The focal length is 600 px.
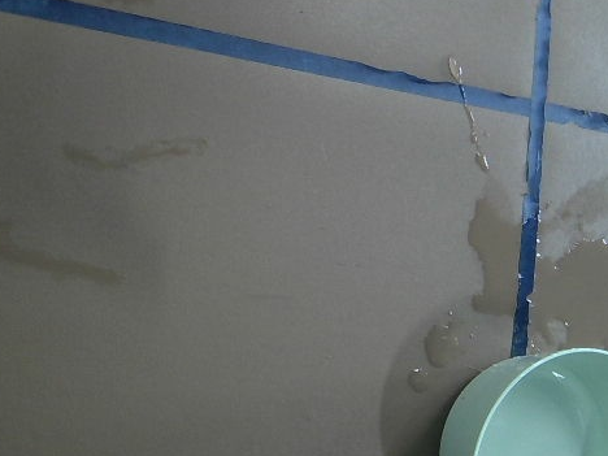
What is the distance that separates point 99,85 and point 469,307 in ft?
0.682

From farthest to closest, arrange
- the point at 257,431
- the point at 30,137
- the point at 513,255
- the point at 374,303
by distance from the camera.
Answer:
the point at 513,255 → the point at 374,303 → the point at 257,431 → the point at 30,137

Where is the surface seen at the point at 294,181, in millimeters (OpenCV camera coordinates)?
(-5, -22, 285)

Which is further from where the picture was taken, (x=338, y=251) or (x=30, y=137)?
(x=338, y=251)

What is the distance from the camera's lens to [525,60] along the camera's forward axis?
1.086ft

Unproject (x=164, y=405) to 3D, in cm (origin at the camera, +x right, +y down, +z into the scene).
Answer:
(-6.1, 7.8, 26.1)

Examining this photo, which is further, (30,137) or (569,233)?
(569,233)

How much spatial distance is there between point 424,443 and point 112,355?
0.159m

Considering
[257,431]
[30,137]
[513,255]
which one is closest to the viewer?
[30,137]

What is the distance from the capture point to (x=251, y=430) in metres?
0.273

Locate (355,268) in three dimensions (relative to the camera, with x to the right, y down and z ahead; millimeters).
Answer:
(25, 20, 293)

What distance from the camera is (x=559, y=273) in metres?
0.332

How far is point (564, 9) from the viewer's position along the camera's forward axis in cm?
34.1

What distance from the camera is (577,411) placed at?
0.321 m

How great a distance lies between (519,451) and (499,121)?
0.567ft

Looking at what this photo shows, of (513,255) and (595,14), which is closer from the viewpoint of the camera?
(513,255)

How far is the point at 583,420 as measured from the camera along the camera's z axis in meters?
0.321

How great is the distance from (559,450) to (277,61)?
24.7 cm

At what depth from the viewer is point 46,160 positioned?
0.823 ft

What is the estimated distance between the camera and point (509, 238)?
12.71 inches

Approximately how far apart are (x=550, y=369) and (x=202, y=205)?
0.639ft

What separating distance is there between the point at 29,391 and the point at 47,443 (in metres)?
0.023

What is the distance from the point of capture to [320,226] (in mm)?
289
